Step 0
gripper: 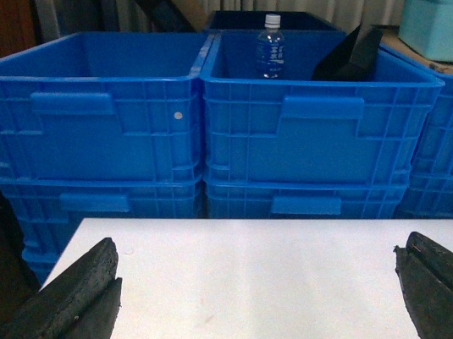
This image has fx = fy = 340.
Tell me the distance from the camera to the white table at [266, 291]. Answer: approximately 0.40 m
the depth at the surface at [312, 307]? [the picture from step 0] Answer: approximately 0.38 m
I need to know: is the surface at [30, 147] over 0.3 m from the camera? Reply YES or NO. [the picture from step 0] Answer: YES
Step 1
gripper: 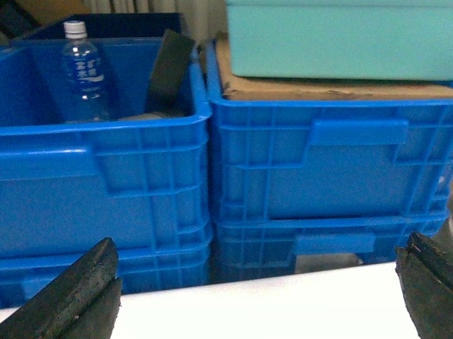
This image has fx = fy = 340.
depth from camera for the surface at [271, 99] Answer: approximately 0.39 m
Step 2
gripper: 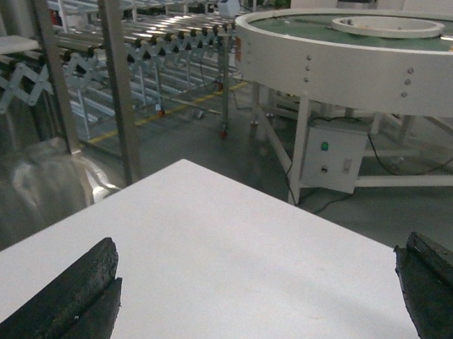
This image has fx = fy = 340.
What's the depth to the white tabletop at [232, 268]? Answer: approximately 0.45 m
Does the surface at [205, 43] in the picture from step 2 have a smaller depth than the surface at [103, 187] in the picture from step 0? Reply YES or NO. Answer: NO
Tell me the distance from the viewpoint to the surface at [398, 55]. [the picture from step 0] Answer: approximately 0.60 m
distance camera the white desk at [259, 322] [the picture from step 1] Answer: approximately 0.37 m
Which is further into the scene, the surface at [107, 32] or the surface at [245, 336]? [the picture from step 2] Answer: the surface at [107, 32]
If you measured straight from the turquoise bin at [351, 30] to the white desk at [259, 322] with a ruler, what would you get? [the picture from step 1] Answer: approximately 0.35 m
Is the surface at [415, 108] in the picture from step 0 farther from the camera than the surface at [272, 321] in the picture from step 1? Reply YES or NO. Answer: YES
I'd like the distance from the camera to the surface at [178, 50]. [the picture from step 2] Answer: approximately 2.01 m
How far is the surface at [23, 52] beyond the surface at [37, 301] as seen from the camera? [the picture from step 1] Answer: approximately 0.54 m
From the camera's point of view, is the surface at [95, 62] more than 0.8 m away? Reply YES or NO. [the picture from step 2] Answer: YES
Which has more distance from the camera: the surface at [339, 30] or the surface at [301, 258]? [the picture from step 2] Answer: the surface at [339, 30]
